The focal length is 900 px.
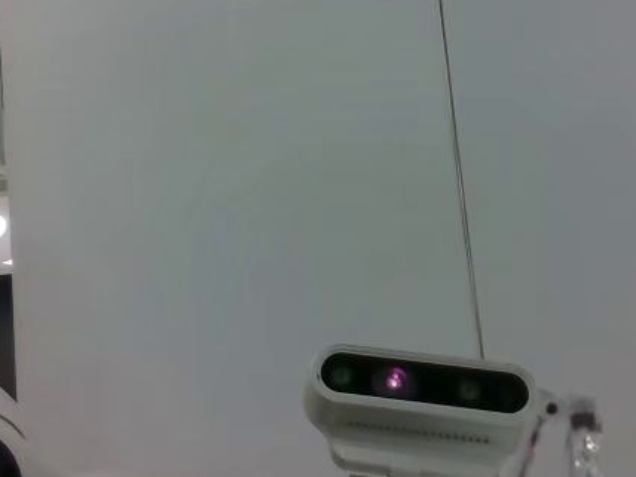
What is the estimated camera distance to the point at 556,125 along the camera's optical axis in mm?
805

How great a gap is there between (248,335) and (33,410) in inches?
8.30

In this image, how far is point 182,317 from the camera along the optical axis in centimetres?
84.1

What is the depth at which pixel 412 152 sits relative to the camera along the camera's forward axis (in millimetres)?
823

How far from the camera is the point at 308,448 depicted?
2.667 ft

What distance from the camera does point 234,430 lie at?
824mm

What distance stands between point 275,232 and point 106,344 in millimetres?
189

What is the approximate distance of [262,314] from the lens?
831 mm

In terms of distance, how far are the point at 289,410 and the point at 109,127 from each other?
319mm

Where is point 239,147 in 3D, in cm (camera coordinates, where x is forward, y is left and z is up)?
(84.8, 7.4, 8.6)

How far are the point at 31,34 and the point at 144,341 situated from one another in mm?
321

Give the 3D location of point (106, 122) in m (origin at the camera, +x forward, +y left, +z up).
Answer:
(0.868, 0.203, 0.112)

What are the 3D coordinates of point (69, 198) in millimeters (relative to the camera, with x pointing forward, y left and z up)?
(866, 238, 39)

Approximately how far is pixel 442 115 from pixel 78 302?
38.3 centimetres

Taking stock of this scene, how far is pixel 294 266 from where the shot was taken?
2.726ft

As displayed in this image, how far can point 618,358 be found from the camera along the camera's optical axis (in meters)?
0.782

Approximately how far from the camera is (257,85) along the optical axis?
2.787 feet

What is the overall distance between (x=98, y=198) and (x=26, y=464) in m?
0.419
